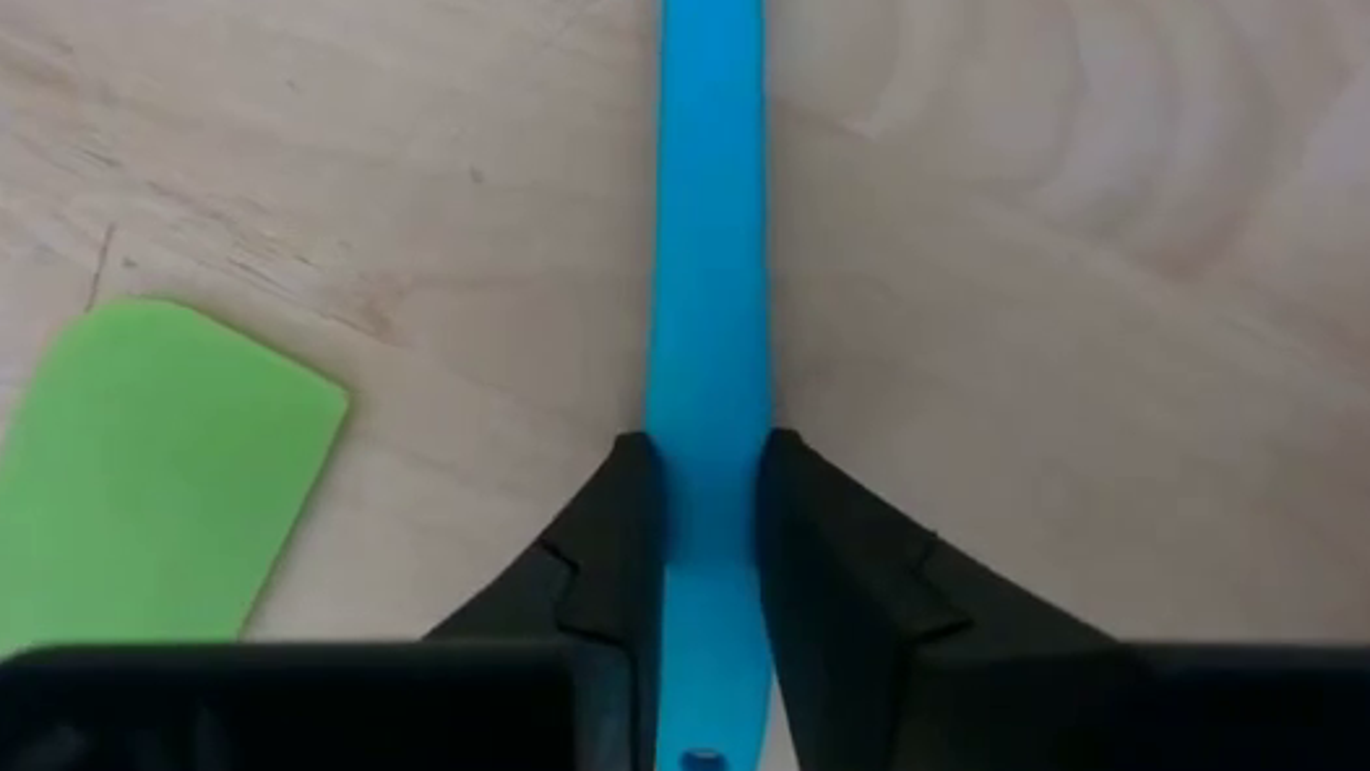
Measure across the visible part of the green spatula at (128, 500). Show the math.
Real size: about 3.9 cm
Endpoints: (6, 439), (269, 571)
Size in the image = sqrt((269 - 6)^2 + (571 - 439)^2) = 294 px
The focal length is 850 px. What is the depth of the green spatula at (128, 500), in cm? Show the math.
Distance = focal length * real size / size in the image = 850 * 3.9 / 294 = 11.3 cm
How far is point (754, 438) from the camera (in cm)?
9.4
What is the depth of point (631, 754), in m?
0.062
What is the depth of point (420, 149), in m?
0.104
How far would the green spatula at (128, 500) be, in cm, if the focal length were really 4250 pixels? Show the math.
Distance = focal length * real size / size in the image = 4250 * 3.9 / 294 = 56.4 cm
